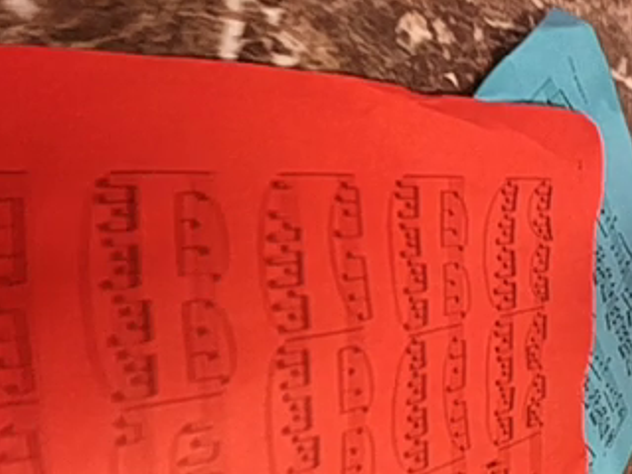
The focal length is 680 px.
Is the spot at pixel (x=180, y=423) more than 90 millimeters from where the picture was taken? yes
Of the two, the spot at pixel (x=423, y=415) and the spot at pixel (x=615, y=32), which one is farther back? spot at pixel (x=615, y=32)
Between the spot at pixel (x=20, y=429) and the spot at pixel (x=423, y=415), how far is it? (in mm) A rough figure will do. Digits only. 126
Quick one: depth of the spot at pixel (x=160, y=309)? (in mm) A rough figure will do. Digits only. 155
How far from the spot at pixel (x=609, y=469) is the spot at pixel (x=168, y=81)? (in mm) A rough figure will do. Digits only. 269
